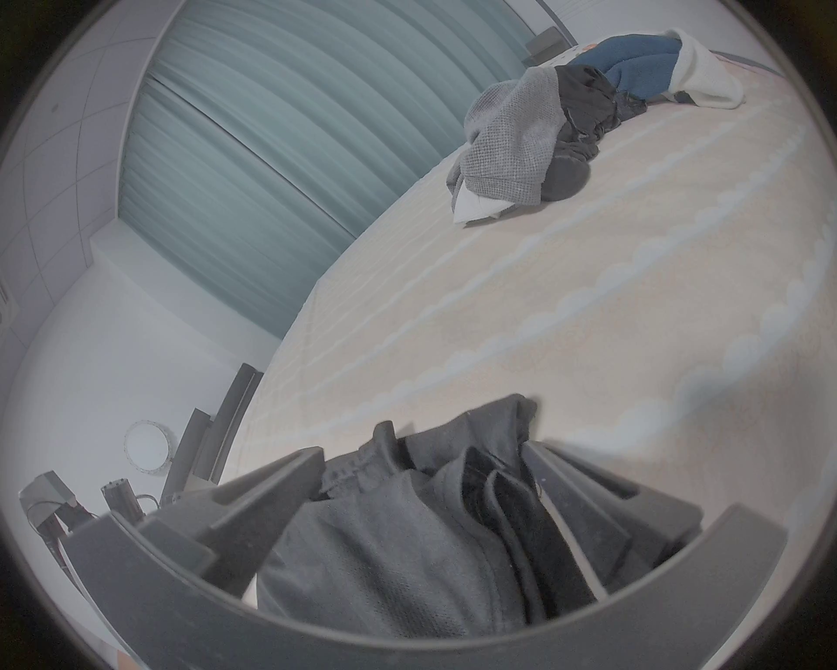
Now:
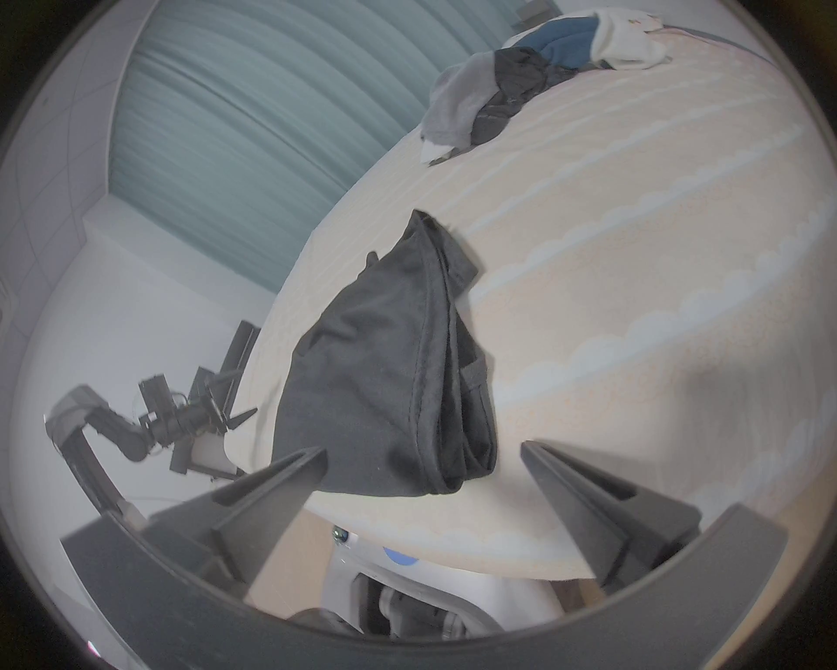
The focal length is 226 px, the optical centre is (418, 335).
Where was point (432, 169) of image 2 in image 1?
[475, 234]
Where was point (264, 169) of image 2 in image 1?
[271, 211]
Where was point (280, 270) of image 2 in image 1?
[284, 315]
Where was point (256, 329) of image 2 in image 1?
[257, 374]
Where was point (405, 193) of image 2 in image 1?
[431, 267]
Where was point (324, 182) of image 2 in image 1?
[330, 228]
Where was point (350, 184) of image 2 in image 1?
[359, 231]
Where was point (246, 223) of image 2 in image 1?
[251, 265]
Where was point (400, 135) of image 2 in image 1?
[413, 180]
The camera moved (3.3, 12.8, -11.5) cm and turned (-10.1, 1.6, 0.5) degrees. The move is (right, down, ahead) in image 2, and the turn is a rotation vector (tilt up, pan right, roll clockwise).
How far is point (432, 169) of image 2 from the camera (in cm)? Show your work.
In image 1: (475, 234)
Lens distortion: too large to triangulate
Estimated depth ≈ 34.4 cm
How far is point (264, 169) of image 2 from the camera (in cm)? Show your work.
In image 1: (271, 211)
Lens distortion: too large to triangulate
Estimated depth ≈ 122.8 cm
